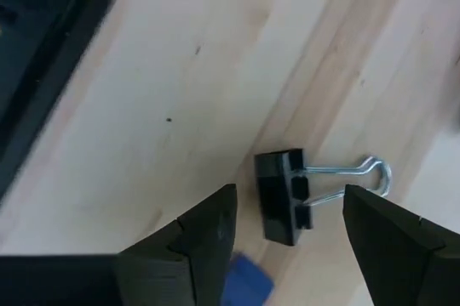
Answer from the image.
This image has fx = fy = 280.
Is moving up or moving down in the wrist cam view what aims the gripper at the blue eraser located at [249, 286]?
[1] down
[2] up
1
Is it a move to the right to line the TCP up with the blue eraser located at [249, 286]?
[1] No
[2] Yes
1
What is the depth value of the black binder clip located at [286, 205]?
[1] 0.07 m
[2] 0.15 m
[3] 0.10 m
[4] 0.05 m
3
